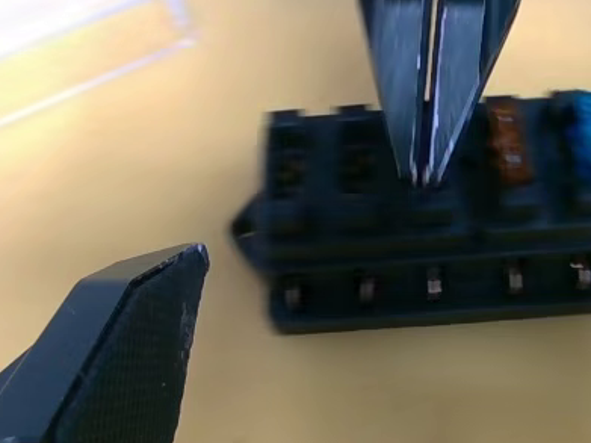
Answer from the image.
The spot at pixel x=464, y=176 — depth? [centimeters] Around 12.4 centimeters.
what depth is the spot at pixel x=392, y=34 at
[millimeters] Roughly 109 millimeters.
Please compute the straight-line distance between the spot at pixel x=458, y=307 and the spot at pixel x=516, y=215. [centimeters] I get 2.5 centimeters.
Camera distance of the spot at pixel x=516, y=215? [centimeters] Roughly 11.9 centimeters.
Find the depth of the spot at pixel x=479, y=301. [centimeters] The spot at pixel x=479, y=301 sits about 13.0 centimeters away.
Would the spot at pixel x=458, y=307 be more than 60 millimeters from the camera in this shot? Yes.
